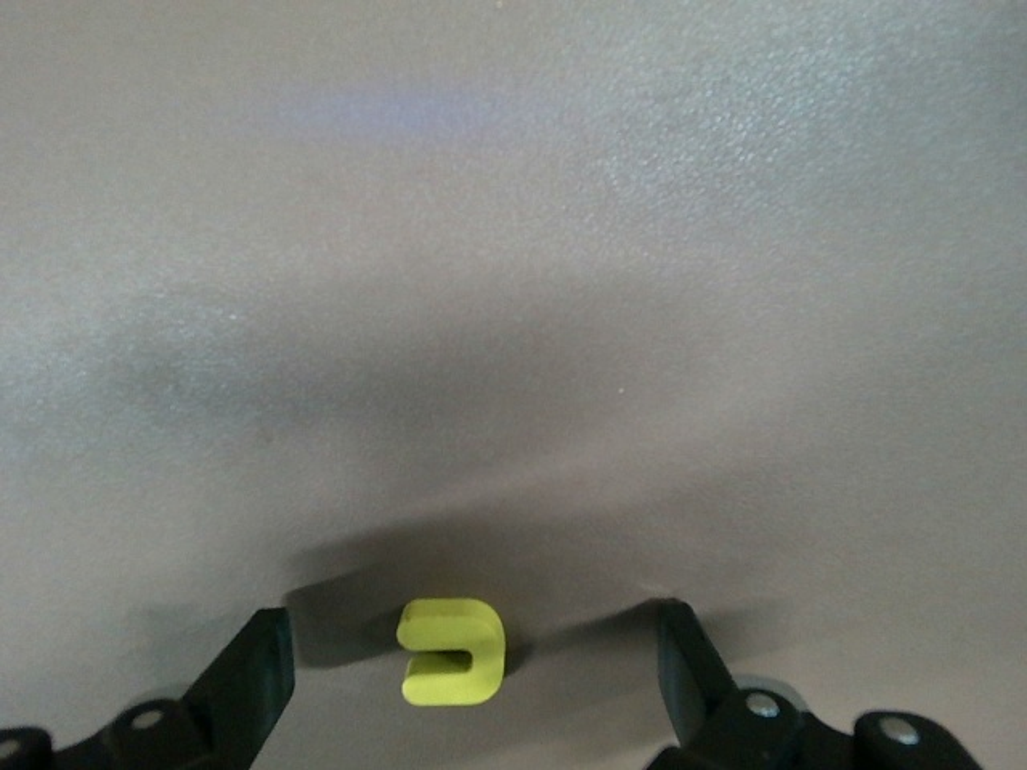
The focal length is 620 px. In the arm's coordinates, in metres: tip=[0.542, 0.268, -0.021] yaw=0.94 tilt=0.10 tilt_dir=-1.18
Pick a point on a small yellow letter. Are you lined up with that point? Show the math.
Small yellow letter: at (453, 652)
Spot straight below the gripper: (476, 613)
Error right in the image ≈ -0.004 m
Error up in the image ≈ 0.000 m
Image right, in the arm's axes = (cos(yaw), sin(yaw)) = (cos(0.94), sin(0.94)) = (0.590, 0.808)
Image up, in the arm's axes = (-sin(yaw), cos(yaw)) = (-0.808, 0.590)
Move = error right × image right + error up × image up = -0.004 × (0.590, 0.808) + 0.000 × (-0.808, 0.590) = (-0.002, -0.003) m
New position = tip + move = (0.542, 0.268) + (-0.002, -0.003) = (0.540, 0.265) m
Distance to move = √((-0.002)² + (-0.003)²) = 0.004 m
Lined up (within 0.02 m)? 0.004 < 0.02, so yes
